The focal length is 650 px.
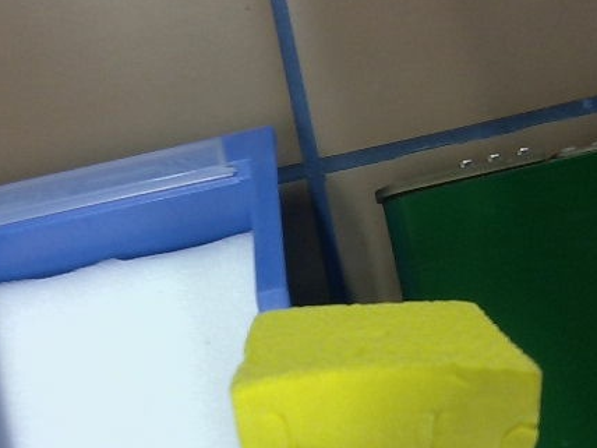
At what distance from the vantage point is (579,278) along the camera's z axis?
28.8 cm

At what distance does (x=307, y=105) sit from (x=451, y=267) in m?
0.14

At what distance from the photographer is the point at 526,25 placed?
1.209 ft

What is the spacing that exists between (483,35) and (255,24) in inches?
5.11

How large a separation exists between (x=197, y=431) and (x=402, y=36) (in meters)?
0.24

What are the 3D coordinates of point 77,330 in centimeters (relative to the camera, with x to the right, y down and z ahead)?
(-11.7, 5.7, 34.6)

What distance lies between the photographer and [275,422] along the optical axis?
12.5 centimetres

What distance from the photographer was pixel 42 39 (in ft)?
1.26

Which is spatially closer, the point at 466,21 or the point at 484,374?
the point at 484,374

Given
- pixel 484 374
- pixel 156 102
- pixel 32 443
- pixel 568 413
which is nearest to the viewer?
pixel 484 374

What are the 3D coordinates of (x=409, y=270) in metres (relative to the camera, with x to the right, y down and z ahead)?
(0.051, 0.021, 0.294)

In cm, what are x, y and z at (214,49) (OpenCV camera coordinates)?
(-4.8, -9.9, 37.7)

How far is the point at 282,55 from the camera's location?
0.38 metres

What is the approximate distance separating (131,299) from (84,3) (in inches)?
6.89

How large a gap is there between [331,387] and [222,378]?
0.730ft

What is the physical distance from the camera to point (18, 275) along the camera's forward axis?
1.177 ft

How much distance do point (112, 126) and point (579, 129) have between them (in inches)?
10.37

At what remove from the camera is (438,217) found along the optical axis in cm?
29.2

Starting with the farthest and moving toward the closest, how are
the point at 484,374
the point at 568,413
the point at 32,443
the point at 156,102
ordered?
1. the point at 156,102
2. the point at 32,443
3. the point at 568,413
4. the point at 484,374

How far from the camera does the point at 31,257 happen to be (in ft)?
1.14

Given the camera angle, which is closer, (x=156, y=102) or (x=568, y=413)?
(x=568, y=413)

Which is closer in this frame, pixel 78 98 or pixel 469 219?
pixel 469 219

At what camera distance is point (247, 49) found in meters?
0.38
